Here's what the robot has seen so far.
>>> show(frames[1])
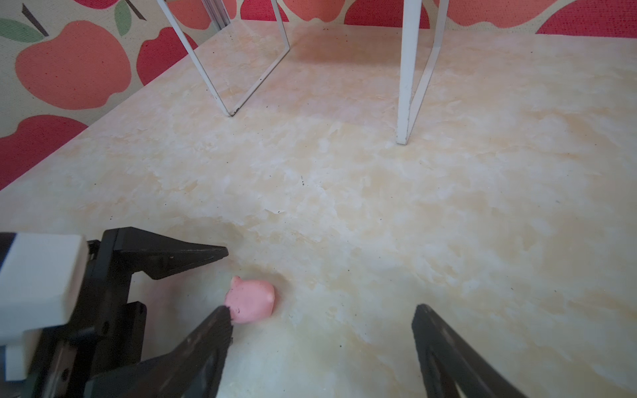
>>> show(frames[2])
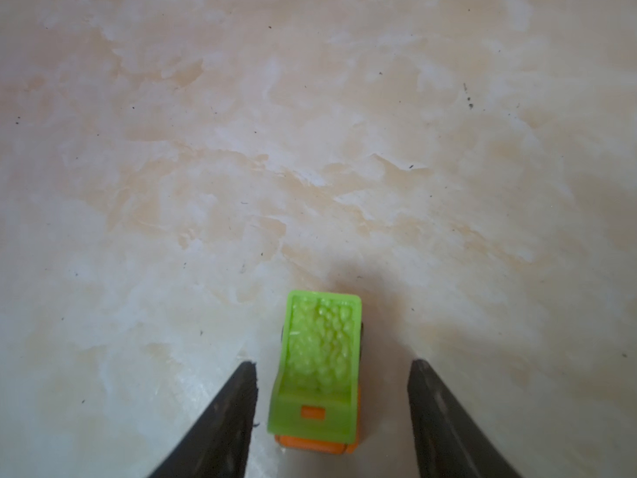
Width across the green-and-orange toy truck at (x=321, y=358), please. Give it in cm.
2.5 cm
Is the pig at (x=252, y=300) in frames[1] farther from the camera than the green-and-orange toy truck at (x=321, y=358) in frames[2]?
Yes
